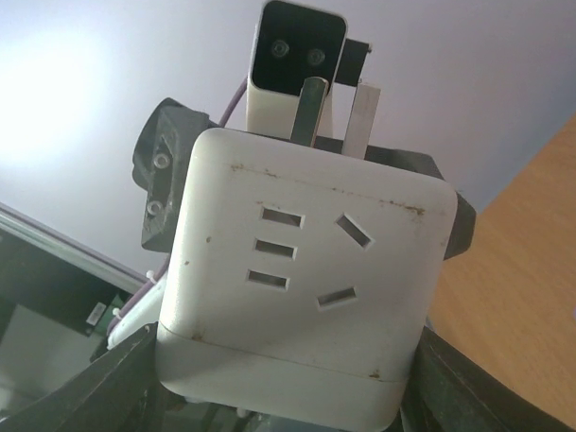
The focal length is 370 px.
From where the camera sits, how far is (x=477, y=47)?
1.878 ft

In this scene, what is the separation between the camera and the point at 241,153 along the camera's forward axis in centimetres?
7.3

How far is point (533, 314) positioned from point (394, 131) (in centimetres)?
34.0

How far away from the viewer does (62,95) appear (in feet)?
2.054

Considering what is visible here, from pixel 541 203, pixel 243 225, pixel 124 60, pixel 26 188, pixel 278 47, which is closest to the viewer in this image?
pixel 243 225

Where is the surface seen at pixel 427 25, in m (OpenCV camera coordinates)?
(0.212, -0.290, 0.562)

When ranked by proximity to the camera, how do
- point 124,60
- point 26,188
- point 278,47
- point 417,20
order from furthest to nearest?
point 26,188 → point 124,60 → point 417,20 → point 278,47

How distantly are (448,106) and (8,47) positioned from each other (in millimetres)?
733

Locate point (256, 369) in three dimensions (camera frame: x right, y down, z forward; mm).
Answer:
(-7, 32, 78)

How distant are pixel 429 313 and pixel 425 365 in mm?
587

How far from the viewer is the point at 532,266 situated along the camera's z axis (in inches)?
19.07

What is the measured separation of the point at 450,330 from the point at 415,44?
0.438 meters

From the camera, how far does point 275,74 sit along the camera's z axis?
182mm

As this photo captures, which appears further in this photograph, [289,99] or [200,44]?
[200,44]

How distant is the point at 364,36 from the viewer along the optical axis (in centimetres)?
57.2

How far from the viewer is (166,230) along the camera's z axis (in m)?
0.153

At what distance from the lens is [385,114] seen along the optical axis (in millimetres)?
620

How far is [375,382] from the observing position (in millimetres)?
78

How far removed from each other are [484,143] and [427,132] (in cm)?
10.2

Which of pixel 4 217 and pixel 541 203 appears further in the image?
pixel 4 217

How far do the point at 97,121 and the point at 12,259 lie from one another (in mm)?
426

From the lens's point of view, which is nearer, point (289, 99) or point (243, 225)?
point (243, 225)

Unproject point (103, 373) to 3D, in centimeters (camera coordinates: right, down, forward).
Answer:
(-3.2, 2.7, 6.4)
